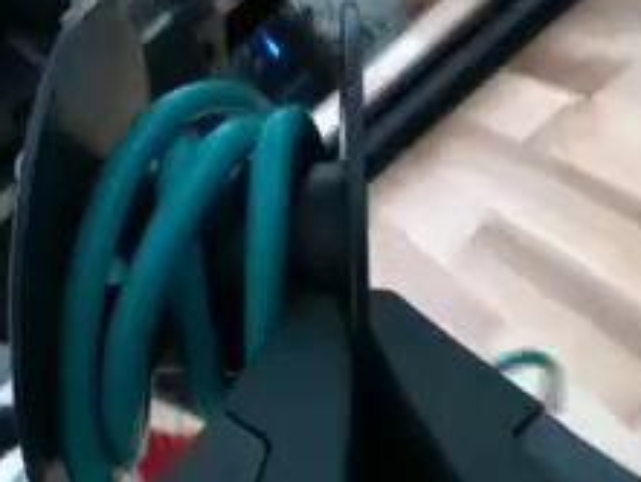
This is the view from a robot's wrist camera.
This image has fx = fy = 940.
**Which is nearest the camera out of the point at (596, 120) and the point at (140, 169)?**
the point at (140, 169)

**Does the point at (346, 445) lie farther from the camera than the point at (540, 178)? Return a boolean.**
false

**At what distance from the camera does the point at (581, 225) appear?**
47.0 centimetres

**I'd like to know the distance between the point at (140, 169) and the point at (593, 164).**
42.5 centimetres

